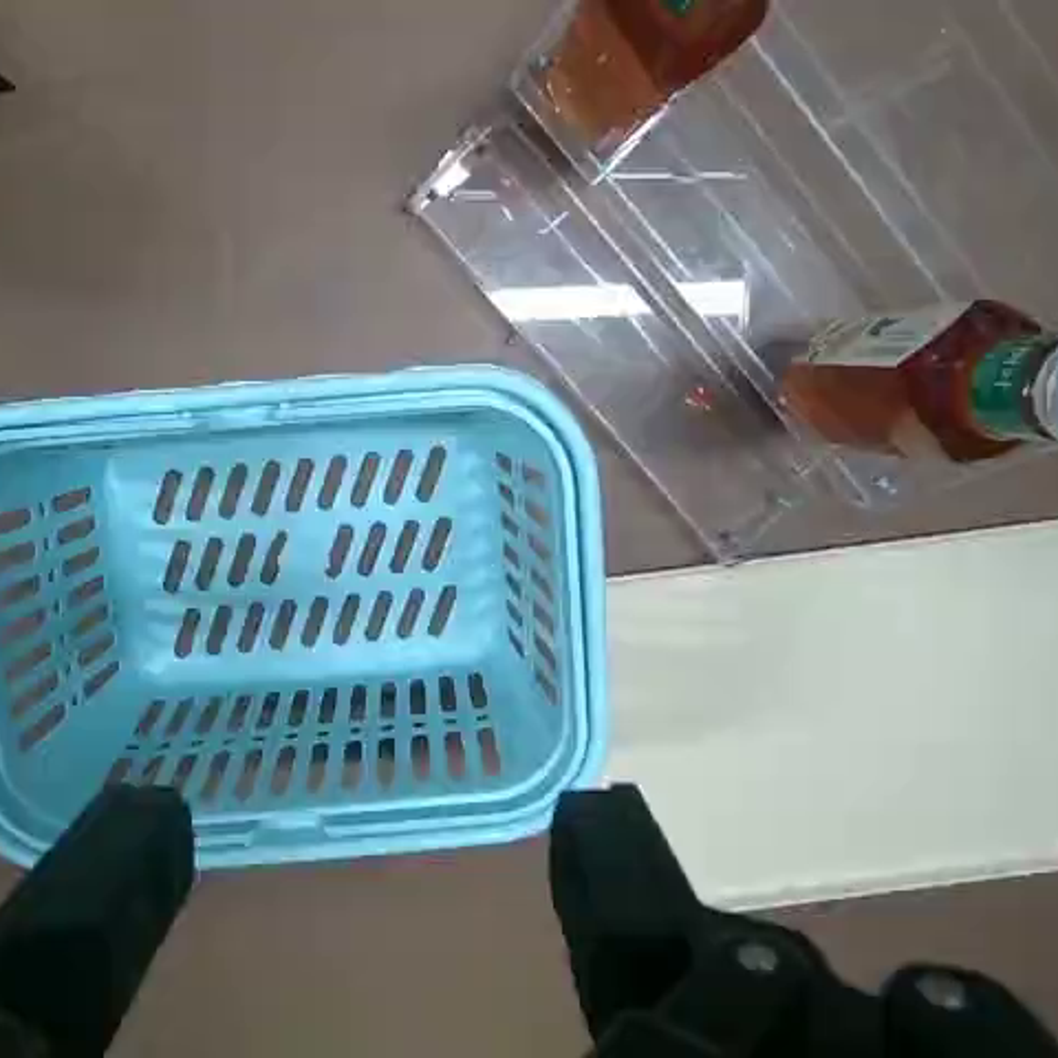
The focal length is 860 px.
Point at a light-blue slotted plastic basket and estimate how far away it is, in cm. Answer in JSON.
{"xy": [305, 605], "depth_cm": 57.8}
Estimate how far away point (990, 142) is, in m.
0.530
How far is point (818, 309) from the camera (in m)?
0.548
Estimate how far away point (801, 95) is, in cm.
52.3
